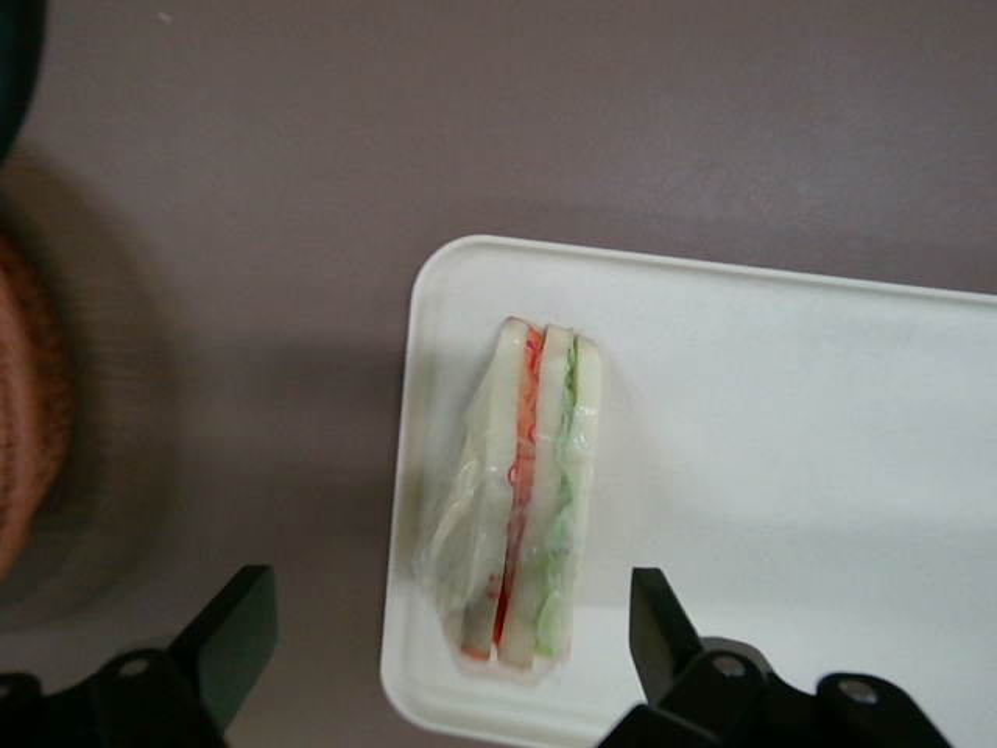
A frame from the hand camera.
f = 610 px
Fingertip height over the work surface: 143mm.
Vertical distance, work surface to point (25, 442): 57mm.
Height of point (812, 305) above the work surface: 0mm.
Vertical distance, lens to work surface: 292mm.
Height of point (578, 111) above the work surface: 0mm.
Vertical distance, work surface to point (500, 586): 64mm.
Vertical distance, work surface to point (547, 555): 58mm.
